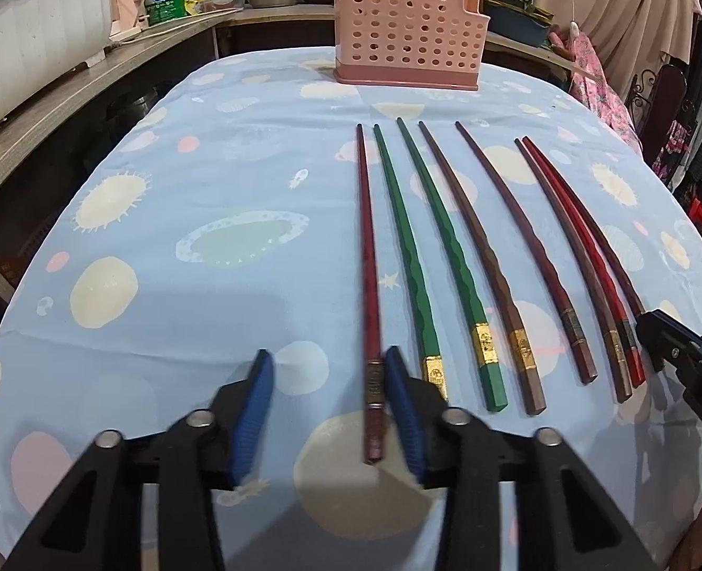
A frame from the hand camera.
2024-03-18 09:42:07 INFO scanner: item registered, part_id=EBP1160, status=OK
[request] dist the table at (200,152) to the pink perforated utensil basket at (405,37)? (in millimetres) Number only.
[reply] 257
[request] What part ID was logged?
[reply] EBP1160
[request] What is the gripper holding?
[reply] It isn't clearly holding anything, though its right finger is right beside or touching a dark red chopstick.
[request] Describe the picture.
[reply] Red, green and brown chopsticks are laid out on a light blue space-patterned cloth, with a pink perforated basket behind them and black and blue gripper fingers in front.
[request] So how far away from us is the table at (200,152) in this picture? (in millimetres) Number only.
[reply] 218
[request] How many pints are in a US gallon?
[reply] 8 pints
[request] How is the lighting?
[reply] Bright and fairly even
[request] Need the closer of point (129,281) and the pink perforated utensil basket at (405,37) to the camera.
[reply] point (129,281)
